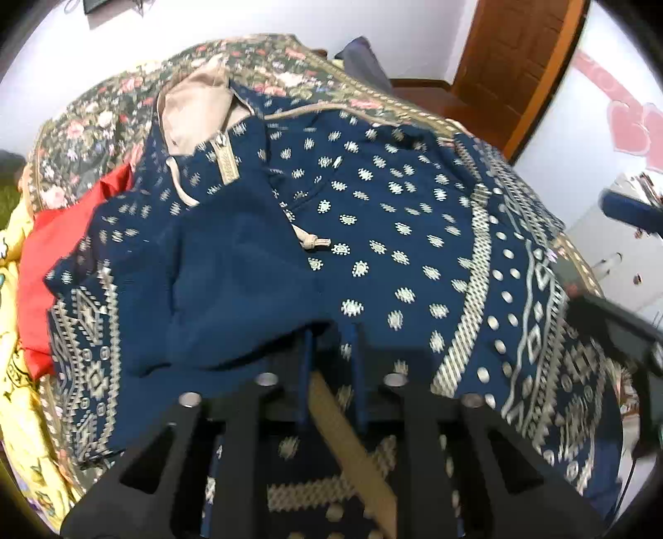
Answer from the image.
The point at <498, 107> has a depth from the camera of 123 cm.
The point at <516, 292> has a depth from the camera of 15 cm.
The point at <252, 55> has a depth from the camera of 35 cm.
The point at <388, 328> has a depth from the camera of 13 cm.
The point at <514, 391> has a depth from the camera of 11 cm.
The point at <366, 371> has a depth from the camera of 8 cm.
